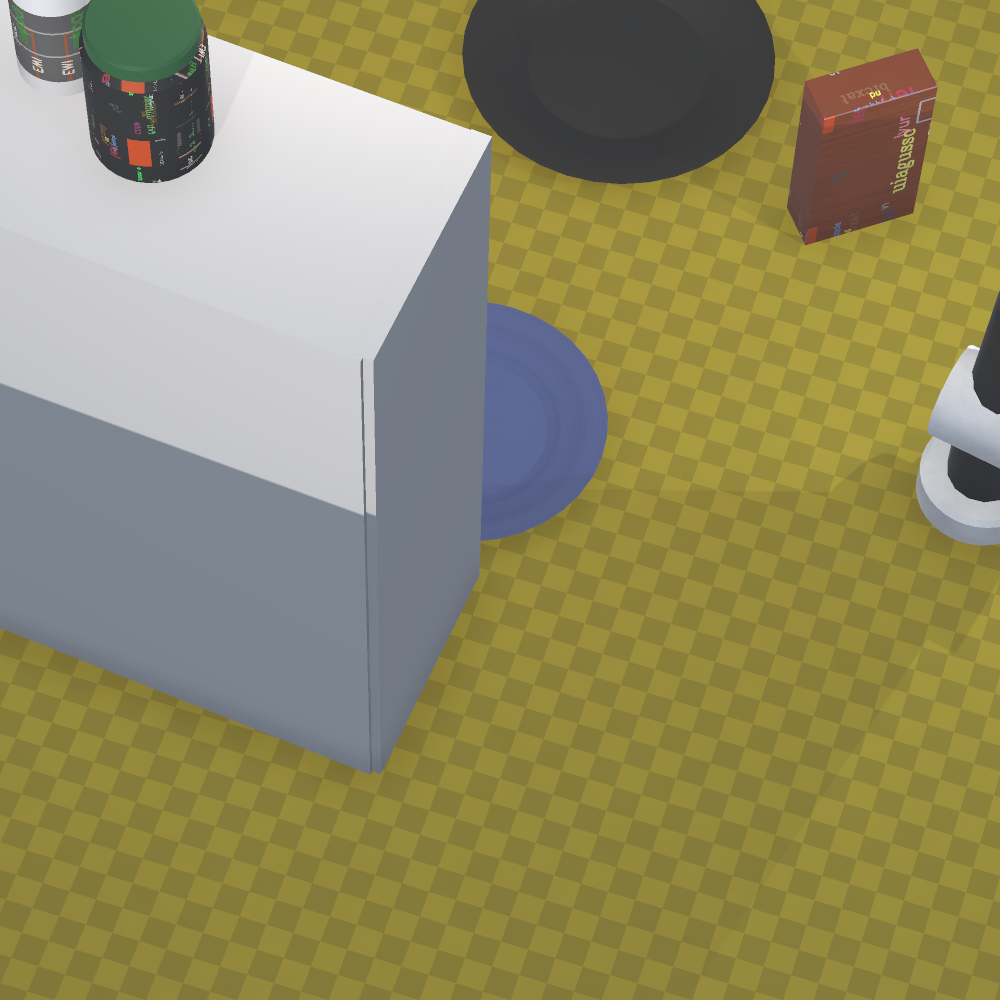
Query: What's the spatial distance between the surface at (334, 74) and the jar @ (147, 87)? (in m)
Result: approx. 0.85 metres
Query: What's the spatial distance between the plate @ (619, 81) and the box @ (861, 146)? (in m)
Result: approx. 0.26 metres
Query: What's the spatial distance between the surface at (936, 195) and the surface at (641, 1)? (in m)
Result: approx. 0.30 metres
Query: What's the spatial distance between the surface at (655, 110) and the surface at (357, 19)? (in m)
Result: approx. 0.26 metres
Query: What's the spatial distance between the surface at (674, 150) and the surface at (804, 138)? (in m)
Result: approx. 0.15 metres
Query: How far does the camera sit from the jar @ (147, 87)? (in m)
Result: approx. 2.34 metres
Query: Can you tell how far the box @ (861, 146) is from the camera? (in m)
Result: approx. 3.01 metres
